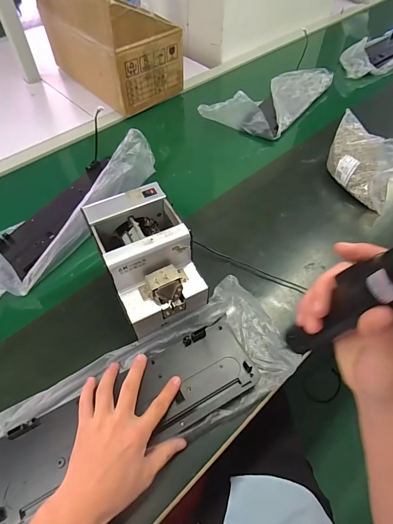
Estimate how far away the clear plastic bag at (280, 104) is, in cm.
89.4
